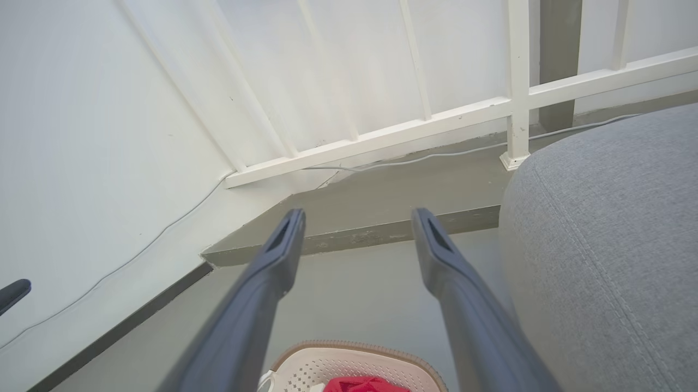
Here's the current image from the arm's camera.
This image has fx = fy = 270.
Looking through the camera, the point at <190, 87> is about 0.73 m away.
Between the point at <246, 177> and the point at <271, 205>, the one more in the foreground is the point at <246, 177>.
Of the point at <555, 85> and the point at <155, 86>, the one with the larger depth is the point at <155, 86>.
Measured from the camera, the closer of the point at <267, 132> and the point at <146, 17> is the point at <146, 17>.
